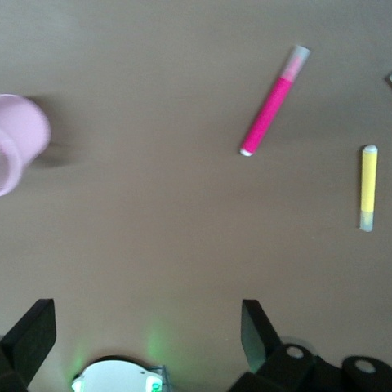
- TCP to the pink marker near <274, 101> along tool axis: 221mm.
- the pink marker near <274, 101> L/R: Right.
